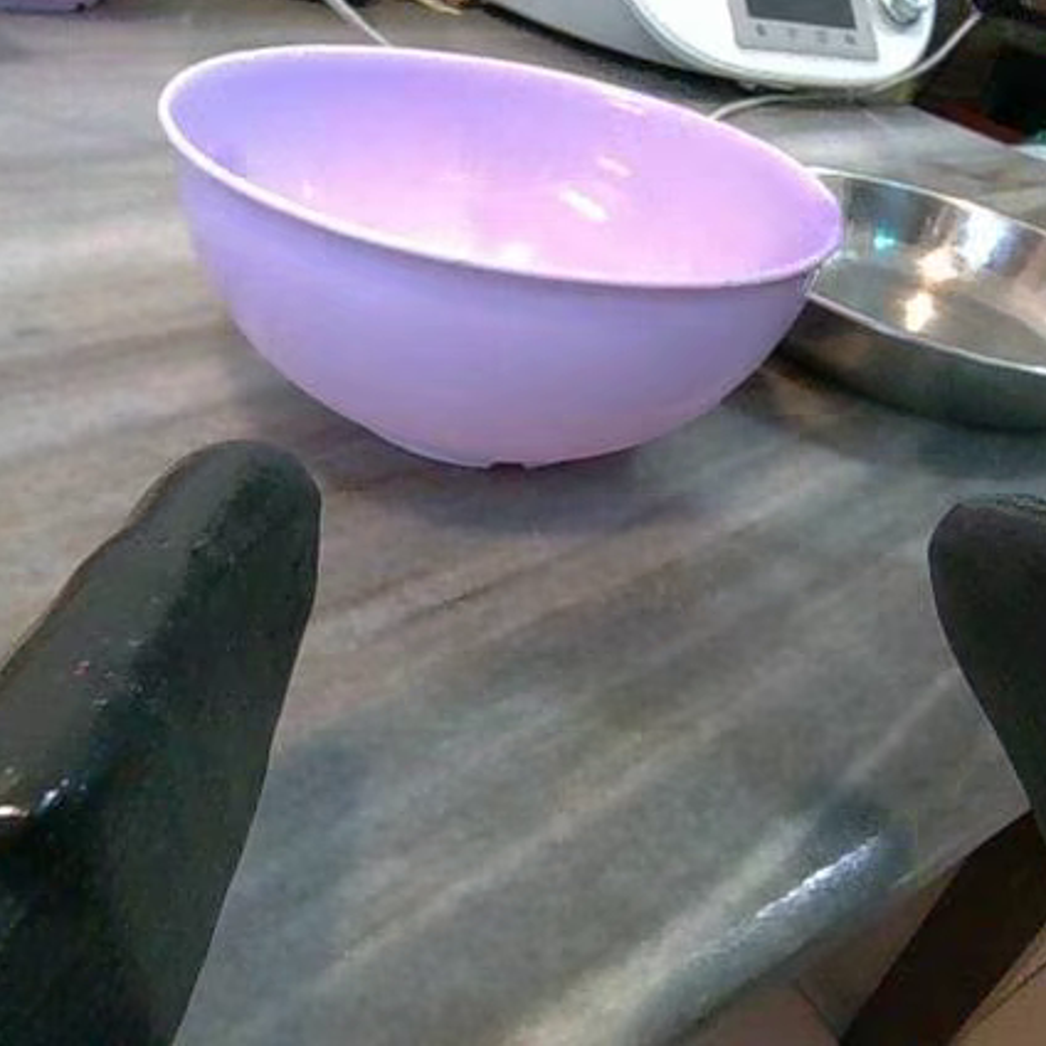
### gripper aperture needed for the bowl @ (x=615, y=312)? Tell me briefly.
My estimate is 4.6 inches.

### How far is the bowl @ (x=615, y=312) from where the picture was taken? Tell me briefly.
Looks like 6.5 inches.

